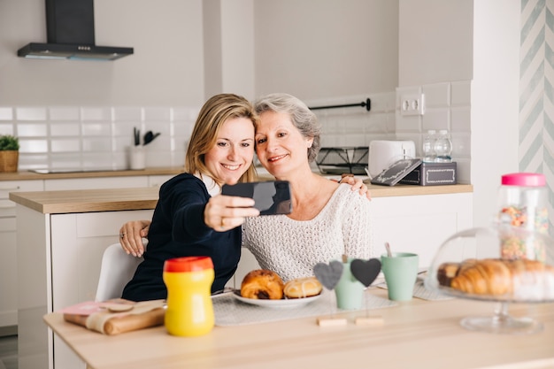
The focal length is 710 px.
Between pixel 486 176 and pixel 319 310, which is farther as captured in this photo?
pixel 486 176

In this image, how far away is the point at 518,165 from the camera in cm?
338

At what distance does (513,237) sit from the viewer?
139 cm

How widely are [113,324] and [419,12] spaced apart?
2573 mm

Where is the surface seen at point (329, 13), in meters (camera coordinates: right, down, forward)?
(0.33, -1.08, 4.48)

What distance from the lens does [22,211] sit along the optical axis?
2.90 metres

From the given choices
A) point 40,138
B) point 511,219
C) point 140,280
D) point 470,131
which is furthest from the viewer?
point 40,138

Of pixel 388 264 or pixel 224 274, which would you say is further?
pixel 224 274

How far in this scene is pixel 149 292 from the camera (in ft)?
6.46

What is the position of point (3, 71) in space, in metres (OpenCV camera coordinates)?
(-1.87, -0.77, 4.82)

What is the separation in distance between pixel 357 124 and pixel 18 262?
2.13m

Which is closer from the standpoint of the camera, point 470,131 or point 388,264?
point 388,264

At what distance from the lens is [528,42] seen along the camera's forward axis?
11.1 ft

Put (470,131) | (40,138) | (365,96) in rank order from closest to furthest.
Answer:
(470,131) → (365,96) → (40,138)

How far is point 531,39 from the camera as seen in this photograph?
3396 mm

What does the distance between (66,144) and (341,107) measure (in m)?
2.03

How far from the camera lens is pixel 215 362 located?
1194mm

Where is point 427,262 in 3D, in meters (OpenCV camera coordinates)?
(0.68, 0.36, 3.23)

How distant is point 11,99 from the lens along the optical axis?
4.86 meters

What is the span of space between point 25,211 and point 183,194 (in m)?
1.27

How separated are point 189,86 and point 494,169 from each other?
2.79 metres

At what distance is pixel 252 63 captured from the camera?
5383 mm

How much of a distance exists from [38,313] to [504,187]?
1.91m
